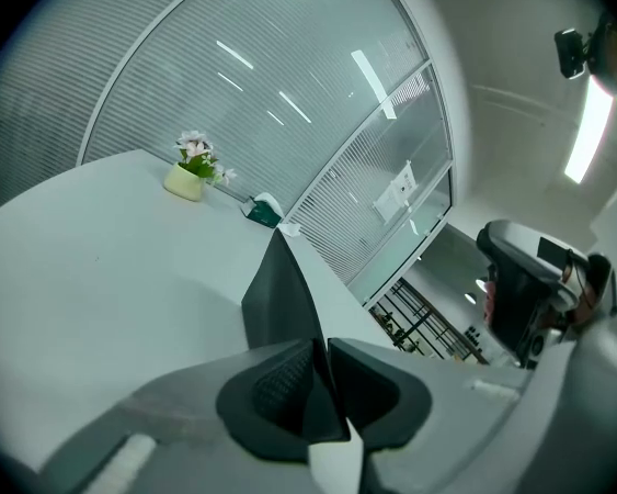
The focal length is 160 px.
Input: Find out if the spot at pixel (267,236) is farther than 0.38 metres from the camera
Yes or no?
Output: Yes.
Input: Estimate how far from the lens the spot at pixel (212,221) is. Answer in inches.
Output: 16.6 inches.
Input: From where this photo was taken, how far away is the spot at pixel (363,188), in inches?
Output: 41.0 inches.
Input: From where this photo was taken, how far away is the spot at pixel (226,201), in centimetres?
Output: 63.2 centimetres.
